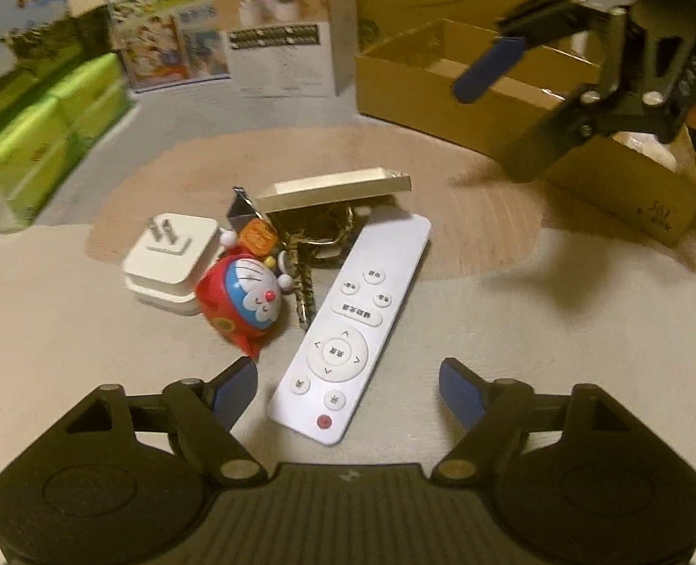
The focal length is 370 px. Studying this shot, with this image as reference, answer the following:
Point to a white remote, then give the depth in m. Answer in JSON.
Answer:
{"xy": [351, 326], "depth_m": 0.189}

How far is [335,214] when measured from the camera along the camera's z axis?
21.4 cm

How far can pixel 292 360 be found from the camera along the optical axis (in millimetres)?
196

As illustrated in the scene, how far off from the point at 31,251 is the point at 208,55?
349mm

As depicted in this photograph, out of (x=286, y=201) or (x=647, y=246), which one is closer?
(x=286, y=201)

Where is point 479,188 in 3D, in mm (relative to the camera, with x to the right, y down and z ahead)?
(104, -74, 274)

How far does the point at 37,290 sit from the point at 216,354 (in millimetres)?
198

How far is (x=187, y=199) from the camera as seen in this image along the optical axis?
28.6 centimetres

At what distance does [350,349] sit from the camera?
0.599 ft

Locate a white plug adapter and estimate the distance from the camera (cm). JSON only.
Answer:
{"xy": [172, 261], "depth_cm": 20.7}

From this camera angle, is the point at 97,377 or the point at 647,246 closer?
the point at 97,377

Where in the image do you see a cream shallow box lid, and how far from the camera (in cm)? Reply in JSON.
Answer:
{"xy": [334, 188], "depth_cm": 20.2}

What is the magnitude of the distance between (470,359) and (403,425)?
0.169ft

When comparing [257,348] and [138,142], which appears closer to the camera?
[257,348]

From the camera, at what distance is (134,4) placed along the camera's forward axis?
1.138ft

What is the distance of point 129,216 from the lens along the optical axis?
279 millimetres

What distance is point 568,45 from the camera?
385 mm

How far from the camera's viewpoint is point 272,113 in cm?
36.8

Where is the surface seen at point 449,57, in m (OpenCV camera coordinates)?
(0.142, -0.314, 0.437)

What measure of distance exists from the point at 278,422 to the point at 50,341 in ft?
0.620

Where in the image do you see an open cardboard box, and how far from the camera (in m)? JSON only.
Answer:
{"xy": [534, 107], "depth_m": 0.236}
